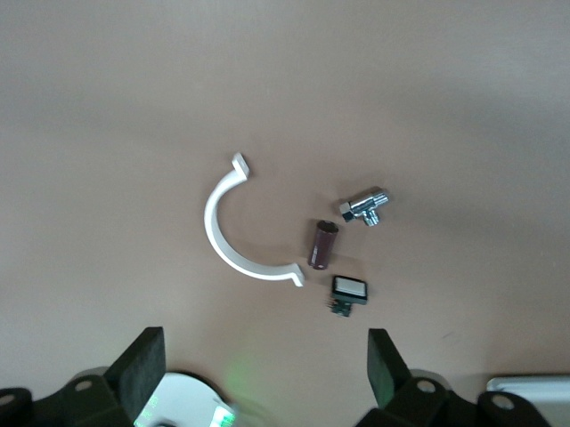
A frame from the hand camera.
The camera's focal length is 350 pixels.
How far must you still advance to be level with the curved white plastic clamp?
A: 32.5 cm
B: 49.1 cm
A
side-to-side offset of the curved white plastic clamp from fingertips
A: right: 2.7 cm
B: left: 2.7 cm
B
